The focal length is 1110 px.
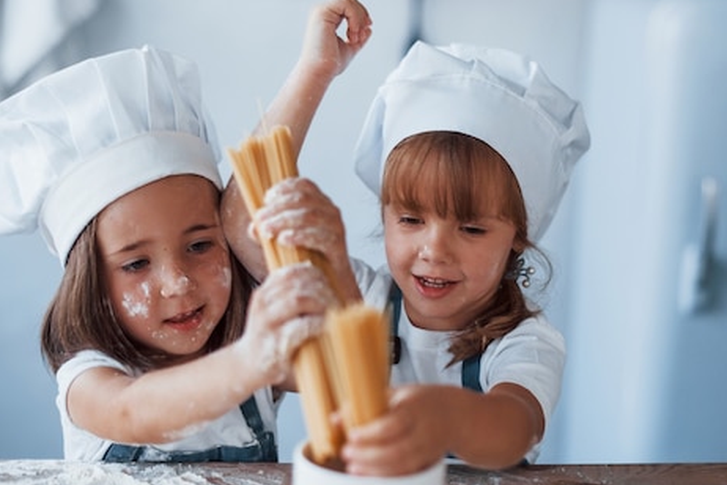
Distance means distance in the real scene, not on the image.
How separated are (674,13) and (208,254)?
96 centimetres

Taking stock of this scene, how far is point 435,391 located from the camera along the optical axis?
700 millimetres

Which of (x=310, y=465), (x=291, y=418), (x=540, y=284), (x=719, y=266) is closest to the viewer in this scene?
(x=310, y=465)

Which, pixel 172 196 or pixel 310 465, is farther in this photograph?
pixel 172 196

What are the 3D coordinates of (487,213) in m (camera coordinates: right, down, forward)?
(0.13, -0.03, 1.16)

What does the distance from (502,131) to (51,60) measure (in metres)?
1.12

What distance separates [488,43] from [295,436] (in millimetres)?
852

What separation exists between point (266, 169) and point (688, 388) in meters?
1.27

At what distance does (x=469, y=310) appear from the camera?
3.96 feet

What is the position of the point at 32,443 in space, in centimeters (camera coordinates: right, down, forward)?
(-65, 40, 220)

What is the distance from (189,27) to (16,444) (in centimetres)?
89

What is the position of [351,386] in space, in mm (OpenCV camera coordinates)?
(-7, 82, 633)

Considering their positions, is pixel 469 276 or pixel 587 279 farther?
pixel 587 279

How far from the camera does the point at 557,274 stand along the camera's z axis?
212 cm

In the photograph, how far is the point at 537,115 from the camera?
3.81ft

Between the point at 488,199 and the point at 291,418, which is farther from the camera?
the point at 291,418

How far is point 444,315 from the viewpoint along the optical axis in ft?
3.94

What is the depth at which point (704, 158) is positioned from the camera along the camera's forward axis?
1.74 meters

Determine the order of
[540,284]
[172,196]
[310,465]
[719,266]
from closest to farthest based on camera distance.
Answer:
[310,465], [172,196], [540,284], [719,266]

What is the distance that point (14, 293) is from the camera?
2.12 metres

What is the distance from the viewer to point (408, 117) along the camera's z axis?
3.80 feet

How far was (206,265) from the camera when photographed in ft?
3.53

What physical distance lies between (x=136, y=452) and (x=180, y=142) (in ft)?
1.00
